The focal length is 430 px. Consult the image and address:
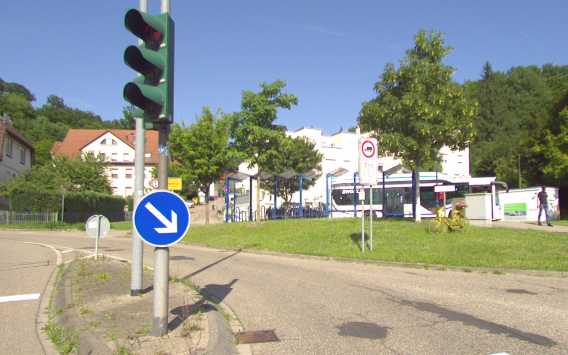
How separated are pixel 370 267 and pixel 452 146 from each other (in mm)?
8690

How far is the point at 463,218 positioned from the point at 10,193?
3124cm

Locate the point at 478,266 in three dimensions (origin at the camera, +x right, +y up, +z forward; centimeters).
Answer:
(506, -225, 1101)

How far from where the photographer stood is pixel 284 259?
14370 mm

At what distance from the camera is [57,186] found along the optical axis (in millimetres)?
35128

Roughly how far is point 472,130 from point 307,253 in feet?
29.3

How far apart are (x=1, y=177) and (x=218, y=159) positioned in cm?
2158

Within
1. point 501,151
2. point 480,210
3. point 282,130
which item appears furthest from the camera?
point 501,151

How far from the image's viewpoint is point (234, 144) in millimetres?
22387

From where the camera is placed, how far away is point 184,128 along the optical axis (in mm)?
25475

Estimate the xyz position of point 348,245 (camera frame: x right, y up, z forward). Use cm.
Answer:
(234, -239, 1542)

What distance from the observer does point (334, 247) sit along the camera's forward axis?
15262 millimetres

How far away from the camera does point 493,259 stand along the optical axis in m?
11.7

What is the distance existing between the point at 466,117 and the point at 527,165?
122ft

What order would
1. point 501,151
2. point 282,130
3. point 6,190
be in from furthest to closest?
point 501,151, point 6,190, point 282,130

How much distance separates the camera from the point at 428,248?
13603mm

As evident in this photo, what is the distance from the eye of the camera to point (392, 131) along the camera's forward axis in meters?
19.9

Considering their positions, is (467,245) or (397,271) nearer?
(397,271)

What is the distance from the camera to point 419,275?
1039 centimetres

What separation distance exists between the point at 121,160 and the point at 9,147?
3358 centimetres

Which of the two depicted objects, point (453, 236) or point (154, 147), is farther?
point (154, 147)

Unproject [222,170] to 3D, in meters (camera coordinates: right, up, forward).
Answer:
(-3.72, 0.42, 26.48)

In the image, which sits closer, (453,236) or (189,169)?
(453,236)
